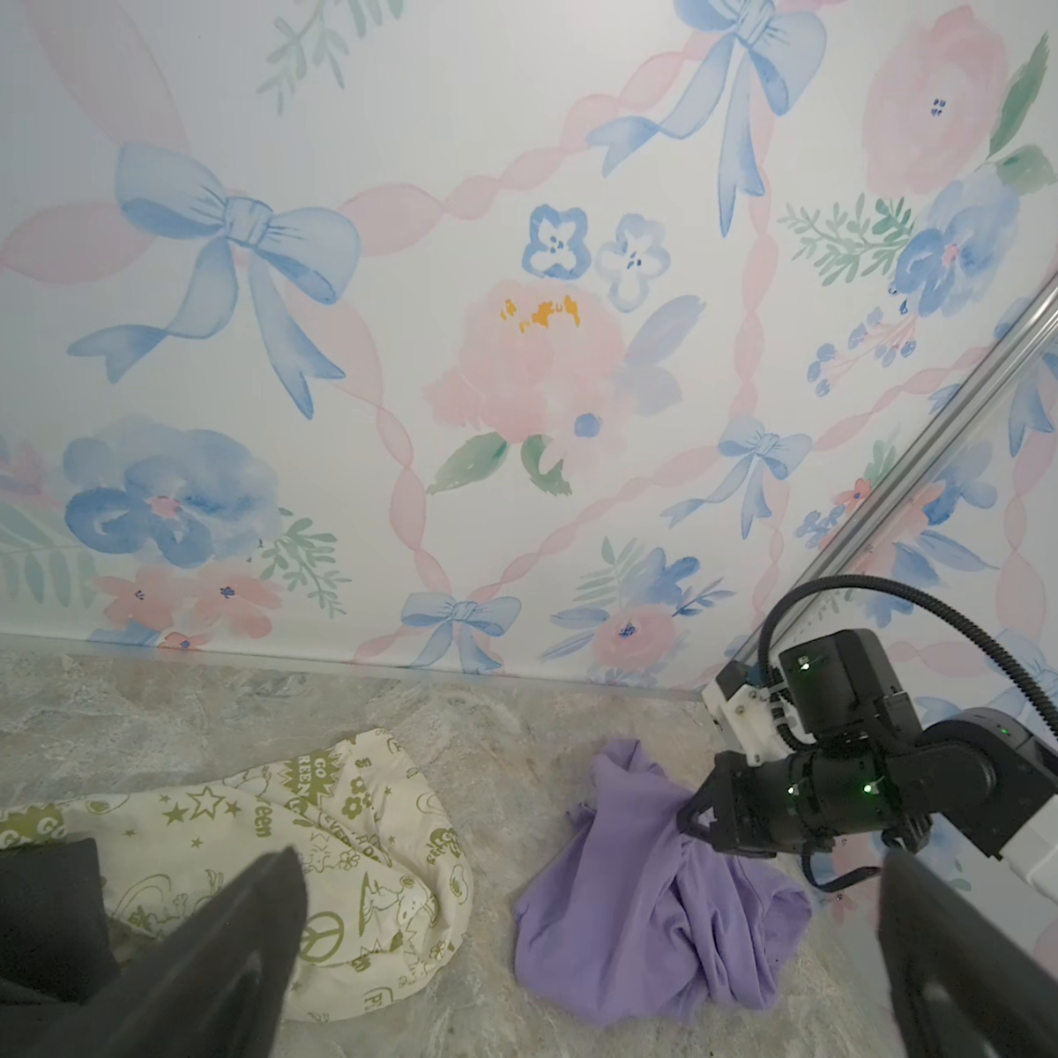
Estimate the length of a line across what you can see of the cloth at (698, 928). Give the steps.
Actual size ≈ 24.9 cm
Edges: (560, 854), (779, 971)
Size in pixels = √((779 - 560)² + (971 - 854)²) = 248 px
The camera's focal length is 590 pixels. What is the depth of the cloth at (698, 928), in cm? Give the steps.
Depth = focal length × actual size / size in pixels = 590 × 24.9 / 248 = 59.2 cm
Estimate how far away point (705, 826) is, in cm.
51.3
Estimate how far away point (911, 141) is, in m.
0.551
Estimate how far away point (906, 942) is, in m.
0.084
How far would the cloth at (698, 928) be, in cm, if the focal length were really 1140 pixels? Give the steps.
Depth = focal length × actual size / size in pixels = 1140 × 24.9 / 248 = 114.5 cm
